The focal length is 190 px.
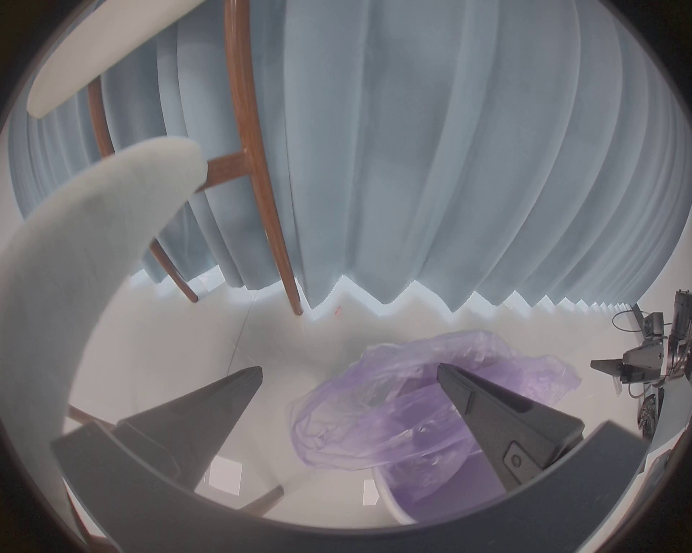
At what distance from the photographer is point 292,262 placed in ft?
1.176

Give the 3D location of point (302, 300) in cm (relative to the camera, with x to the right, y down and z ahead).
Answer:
(-11.5, 6.5, 48.5)

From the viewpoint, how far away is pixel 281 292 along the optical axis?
52.6 cm

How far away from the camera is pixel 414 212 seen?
295 millimetres

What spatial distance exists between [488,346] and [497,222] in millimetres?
249

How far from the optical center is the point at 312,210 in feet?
0.944

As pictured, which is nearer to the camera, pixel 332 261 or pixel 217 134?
pixel 217 134

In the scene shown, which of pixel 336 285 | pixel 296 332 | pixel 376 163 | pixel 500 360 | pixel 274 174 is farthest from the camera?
pixel 336 285

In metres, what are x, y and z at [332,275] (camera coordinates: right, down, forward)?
(-0.033, -0.003, 0.467)

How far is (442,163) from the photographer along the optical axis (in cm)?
22.5

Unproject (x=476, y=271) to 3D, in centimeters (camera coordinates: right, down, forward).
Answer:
(30.0, -1.1, 37.7)

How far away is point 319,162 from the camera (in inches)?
9.49

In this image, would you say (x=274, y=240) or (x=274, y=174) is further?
(x=274, y=240)

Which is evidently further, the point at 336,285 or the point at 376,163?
the point at 336,285

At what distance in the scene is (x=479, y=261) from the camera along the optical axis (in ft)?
1.188

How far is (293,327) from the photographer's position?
46.0 centimetres

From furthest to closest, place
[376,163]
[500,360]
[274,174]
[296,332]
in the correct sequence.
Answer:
[296,332] > [376,163] > [274,174] > [500,360]

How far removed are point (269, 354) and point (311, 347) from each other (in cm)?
10.2

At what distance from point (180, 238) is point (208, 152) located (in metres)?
0.250

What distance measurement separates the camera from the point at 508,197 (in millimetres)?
258

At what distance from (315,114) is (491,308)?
2.274 ft

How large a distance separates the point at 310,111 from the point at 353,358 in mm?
465

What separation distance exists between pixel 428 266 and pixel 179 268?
68.0 centimetres
